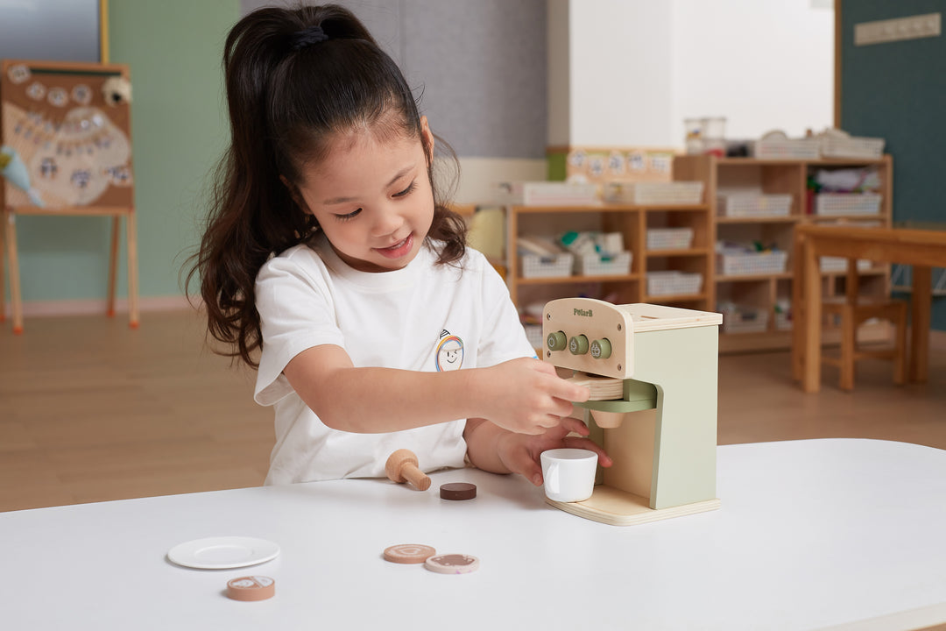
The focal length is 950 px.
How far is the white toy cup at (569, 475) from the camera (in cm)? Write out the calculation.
Edges: (540, 465), (597, 465)
Actual span ≈ 4.6 cm
Span in pixels = 597 − 540 = 57 px
Distance = focal length × actual span / span in pixels = 950 × 4.6 / 57 = 76.7 cm
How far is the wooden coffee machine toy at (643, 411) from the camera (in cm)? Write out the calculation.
Edges: (631, 303), (631, 524)
Actual span ≈ 17.8 cm
Span in pixels = 524 − 303 = 221 px
Distance = focal length × actual span / span in pixels = 950 × 17.8 / 221 = 76.5 cm
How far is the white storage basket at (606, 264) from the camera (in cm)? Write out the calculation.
Edges: (574, 268), (632, 261)
Actual span ≈ 26.6 cm
Span in pixels = √((632 − 574)² + (268 − 261)²) = 58 px
Distance = focal length × actual span / span in pixels = 950 × 26.6 / 58 = 435.7 cm
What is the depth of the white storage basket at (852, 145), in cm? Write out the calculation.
Edges: (820, 144), (885, 147)
Actual span ≈ 32.1 cm
Span in pixels = √((885 − 820)² + (147 − 144)²) = 65 px
Distance = focal length × actual span / span in pixels = 950 × 32.1 / 65 = 469.2 cm
